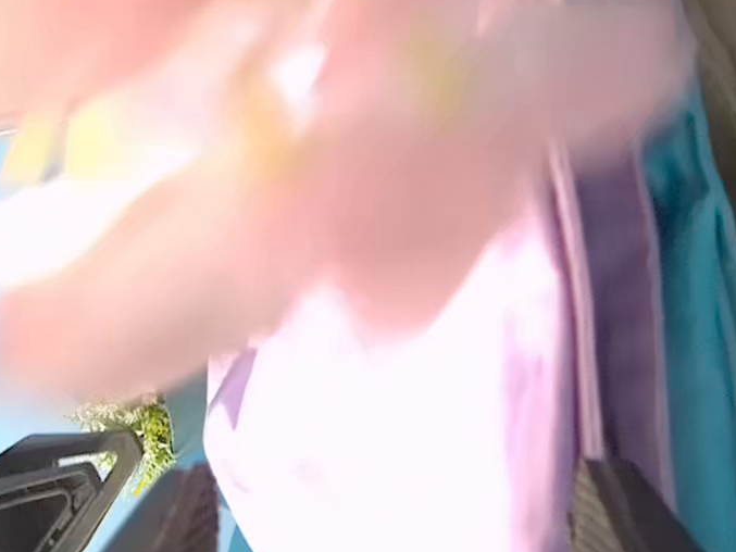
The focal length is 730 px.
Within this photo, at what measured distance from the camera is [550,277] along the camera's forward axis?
0.12 meters

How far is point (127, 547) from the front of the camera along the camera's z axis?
8.2 centimetres

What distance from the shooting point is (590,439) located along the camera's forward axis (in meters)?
0.12

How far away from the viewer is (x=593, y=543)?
10.1 cm

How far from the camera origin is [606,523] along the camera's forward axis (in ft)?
0.31

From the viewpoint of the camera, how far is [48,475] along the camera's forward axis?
38.3 centimetres

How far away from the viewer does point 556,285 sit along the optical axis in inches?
4.60

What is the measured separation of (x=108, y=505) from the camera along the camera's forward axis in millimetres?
402

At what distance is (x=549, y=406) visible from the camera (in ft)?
0.40
